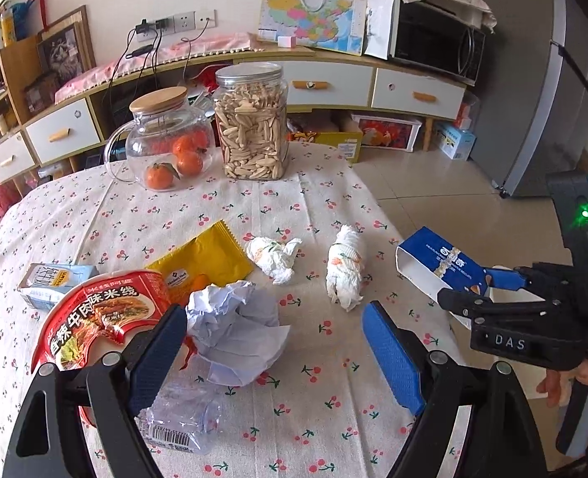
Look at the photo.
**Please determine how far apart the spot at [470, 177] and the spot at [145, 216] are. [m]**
about 1.275 m

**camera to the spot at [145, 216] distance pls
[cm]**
about 29.3 cm

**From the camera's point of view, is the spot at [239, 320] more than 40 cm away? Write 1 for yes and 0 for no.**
0

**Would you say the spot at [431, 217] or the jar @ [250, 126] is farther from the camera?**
the spot at [431, 217]

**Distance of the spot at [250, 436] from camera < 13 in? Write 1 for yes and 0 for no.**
1

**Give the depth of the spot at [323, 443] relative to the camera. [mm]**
about 148 mm

